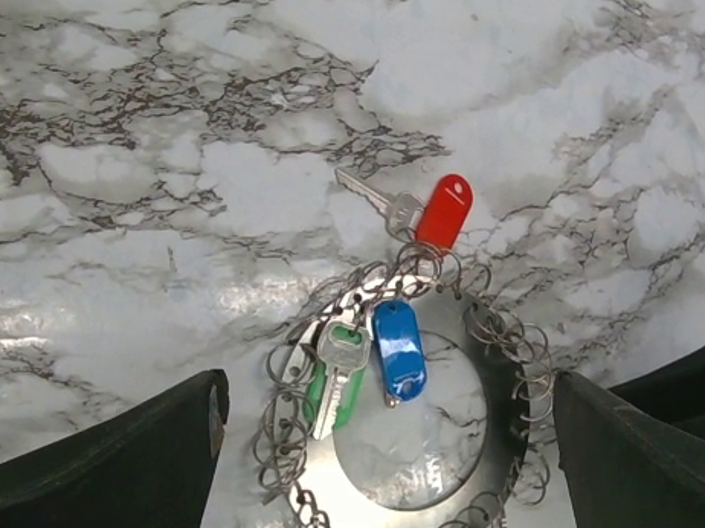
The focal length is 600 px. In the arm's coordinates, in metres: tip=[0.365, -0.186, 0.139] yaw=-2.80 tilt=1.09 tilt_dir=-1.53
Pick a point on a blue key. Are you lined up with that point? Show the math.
Blue key: at (394, 319)
Going straight down, the gripper lands at: (254, 388)
Gap right in the picture ~ 0.061 m
Gap up in the picture ~ 0.031 m
Picture right, in the arm's axes = (cos(yaw), sin(yaw)) = (cos(-2.80), sin(-2.80)) = (-0.942, -0.335)
Picture up, in the arm's axes = (-sin(yaw), cos(yaw)) = (0.335, -0.942)
Move = gap right * picture right + gap up * picture up = 0.061 * (-0.942, -0.335) + 0.031 * (0.335, -0.942) = (-0.047, -0.050) m
Target = tip + move = (0.365, -0.186) + (-0.047, -0.050) = (0.318, -0.236) m
Length of the move = sqrt((-0.047)**2 + (-0.050)**2) = 0.069 m
Lined up (within 0.02 m)? 0.069 >= 0.02, so no
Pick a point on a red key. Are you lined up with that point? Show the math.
Red key: at (450, 200)
Going straight down, the gripper lands at: (254, 388)
Gap right in the picture ~ 0.096 m
Gap up in the picture ~ 0.095 m
Picture right, in the arm's axes = (cos(yaw), sin(yaw)) = (cos(-2.80), sin(-2.80)) = (-0.942, -0.335)
Picture up, in the arm's axes = (-sin(yaw), cos(yaw)) = (0.335, -0.942)
Move = gap right * picture right + gap up * picture up = 0.096 * (-0.942, -0.335) + 0.095 * (0.335, -0.942) = (-0.059, -0.122) m
Target = tip + move = (0.365, -0.186) + (-0.059, -0.122) = (0.306, -0.308) m
Length of the move = sqrt((-0.059)**2 + (-0.122)**2) = 0.136 m
Lined up (within 0.02 m)? 0.136 >= 0.02, so no
